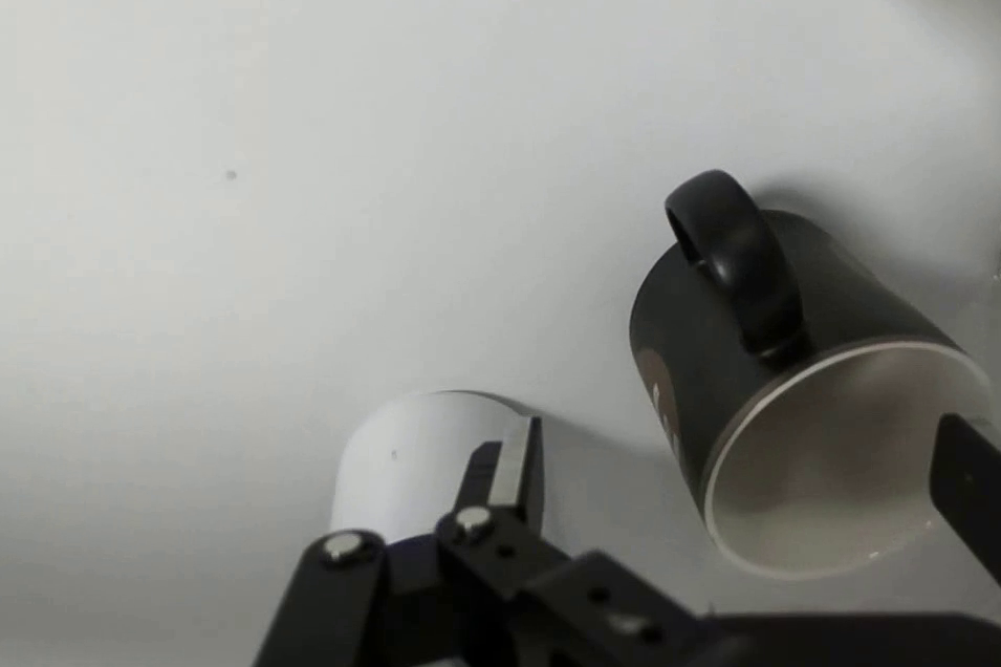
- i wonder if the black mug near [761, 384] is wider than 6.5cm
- yes
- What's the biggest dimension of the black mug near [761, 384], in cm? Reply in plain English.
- About 11.6cm, I think.
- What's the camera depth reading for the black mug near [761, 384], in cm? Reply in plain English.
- I'd estimate 19.3cm.
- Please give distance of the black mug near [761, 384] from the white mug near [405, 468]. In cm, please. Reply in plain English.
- Approximately 12.2cm.
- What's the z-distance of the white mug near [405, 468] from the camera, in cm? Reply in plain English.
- It's 24.7cm away.
